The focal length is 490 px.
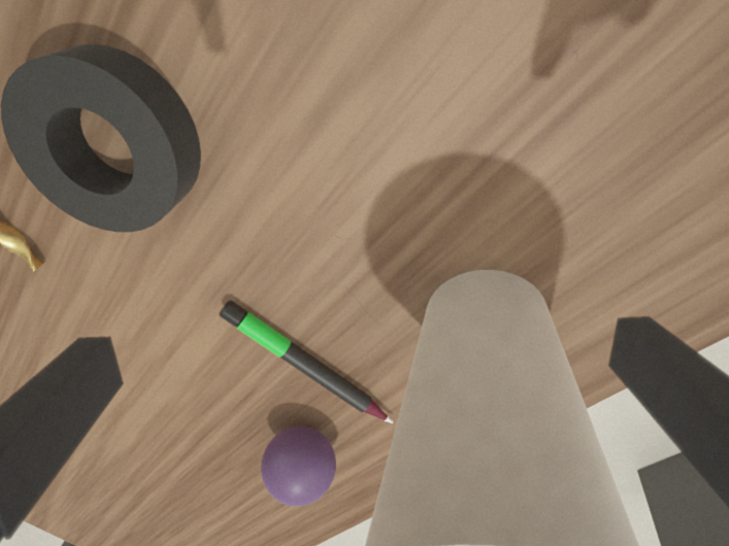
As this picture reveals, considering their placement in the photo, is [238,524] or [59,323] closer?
[59,323]

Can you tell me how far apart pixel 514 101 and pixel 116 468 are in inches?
13.45

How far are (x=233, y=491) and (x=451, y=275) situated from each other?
0.759ft

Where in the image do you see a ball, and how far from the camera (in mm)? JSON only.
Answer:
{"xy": [298, 466], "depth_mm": 241}

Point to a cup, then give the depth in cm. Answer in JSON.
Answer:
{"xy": [495, 436], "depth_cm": 12.1}

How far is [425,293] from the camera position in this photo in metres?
0.205

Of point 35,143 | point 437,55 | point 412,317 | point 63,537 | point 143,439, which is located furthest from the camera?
point 63,537

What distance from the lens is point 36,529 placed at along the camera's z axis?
2159mm

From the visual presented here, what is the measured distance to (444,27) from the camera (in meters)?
0.147

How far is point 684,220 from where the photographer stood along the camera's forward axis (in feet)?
0.554

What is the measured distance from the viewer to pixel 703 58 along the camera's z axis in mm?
140

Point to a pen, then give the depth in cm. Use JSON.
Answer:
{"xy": [300, 359], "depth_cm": 23.0}

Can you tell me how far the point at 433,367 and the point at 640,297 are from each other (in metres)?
0.094

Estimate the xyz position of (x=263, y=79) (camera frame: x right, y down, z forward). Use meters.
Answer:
(-0.034, -0.066, 0.165)

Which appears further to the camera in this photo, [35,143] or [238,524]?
[238,524]

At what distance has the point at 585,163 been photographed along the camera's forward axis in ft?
0.536

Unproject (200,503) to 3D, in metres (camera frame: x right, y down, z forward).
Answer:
(-0.116, 0.163, 0.345)

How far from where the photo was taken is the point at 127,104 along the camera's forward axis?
0.158 metres

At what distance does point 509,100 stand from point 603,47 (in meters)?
0.029

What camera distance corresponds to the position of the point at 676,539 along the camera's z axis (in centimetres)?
108.8
